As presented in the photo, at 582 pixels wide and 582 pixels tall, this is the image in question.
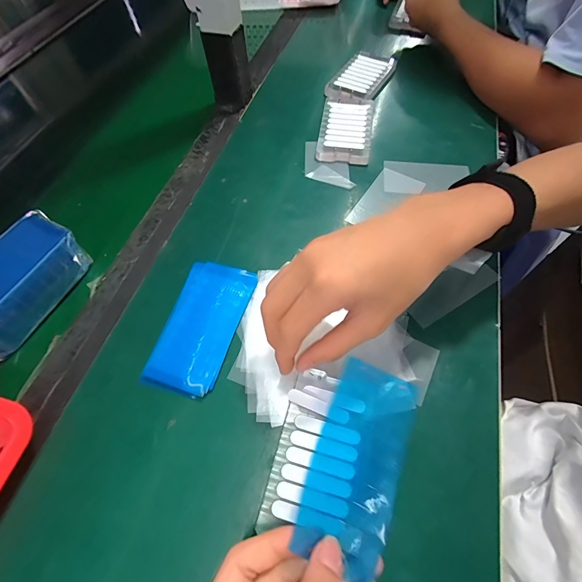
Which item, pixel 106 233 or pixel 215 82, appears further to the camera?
pixel 215 82

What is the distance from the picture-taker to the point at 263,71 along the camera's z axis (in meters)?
0.529

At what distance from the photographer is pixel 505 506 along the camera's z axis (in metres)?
0.336

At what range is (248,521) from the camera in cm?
24.0

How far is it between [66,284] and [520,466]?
1.596ft

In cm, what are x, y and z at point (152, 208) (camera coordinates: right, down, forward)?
(-16.1, -9.6, 38.9)

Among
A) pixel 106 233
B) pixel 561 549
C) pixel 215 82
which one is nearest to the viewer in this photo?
pixel 561 549

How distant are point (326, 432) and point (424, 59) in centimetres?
61.7

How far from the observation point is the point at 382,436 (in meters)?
0.262

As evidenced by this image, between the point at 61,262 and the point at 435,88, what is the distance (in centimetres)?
56.0

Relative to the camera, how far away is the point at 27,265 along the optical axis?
0.296 m

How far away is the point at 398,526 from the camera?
0.236m

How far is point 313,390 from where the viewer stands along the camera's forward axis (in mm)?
272

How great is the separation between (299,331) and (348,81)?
429 mm

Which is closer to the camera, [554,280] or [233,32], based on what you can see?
[233,32]

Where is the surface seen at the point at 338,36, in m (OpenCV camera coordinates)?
(0.094, -0.497, 0.653)

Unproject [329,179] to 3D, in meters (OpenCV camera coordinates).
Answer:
(0.047, -0.135, 0.406)

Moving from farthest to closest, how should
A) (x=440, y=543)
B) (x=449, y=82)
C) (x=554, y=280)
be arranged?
(x=554, y=280), (x=449, y=82), (x=440, y=543)

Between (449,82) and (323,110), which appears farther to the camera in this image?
(449,82)

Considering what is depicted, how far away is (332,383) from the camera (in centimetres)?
27.5

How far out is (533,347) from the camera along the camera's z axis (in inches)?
26.39

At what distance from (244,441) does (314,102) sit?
46.1 centimetres

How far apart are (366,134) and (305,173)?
3.98 inches
